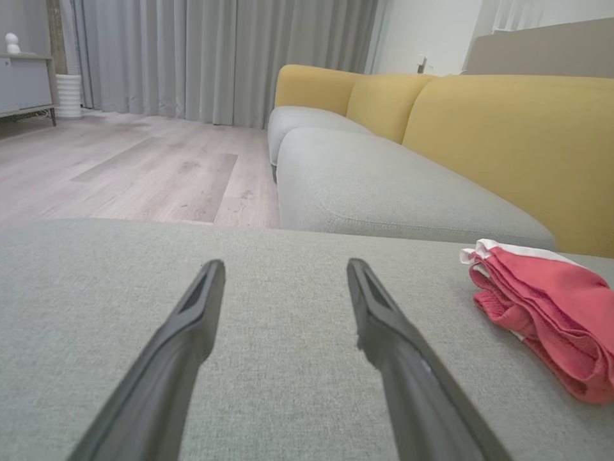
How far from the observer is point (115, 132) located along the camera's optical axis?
2.394 m

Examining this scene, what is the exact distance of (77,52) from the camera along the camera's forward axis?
9.623ft

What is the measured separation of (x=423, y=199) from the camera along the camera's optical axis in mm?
688

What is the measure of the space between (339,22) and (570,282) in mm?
3681

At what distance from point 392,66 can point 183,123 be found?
2045 millimetres

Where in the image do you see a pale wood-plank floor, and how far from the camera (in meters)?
(66, 166), 1.536 meters

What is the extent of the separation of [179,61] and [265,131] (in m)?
1.115

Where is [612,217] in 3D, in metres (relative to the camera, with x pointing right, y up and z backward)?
(0.623, 0.027, -0.659)

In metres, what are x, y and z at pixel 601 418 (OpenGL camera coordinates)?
(0.197, -0.125, -0.206)

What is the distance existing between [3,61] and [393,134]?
7.665 feet

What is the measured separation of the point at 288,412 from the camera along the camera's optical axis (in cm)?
17.5

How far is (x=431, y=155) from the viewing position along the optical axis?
135.4 centimetres

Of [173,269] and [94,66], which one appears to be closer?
[173,269]

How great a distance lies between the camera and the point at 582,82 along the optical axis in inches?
31.68

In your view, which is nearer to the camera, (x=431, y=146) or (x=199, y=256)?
(x=199, y=256)

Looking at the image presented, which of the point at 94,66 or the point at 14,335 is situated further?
the point at 94,66

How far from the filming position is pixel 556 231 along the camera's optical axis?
755 millimetres

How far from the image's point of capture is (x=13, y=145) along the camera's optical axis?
5.611 ft
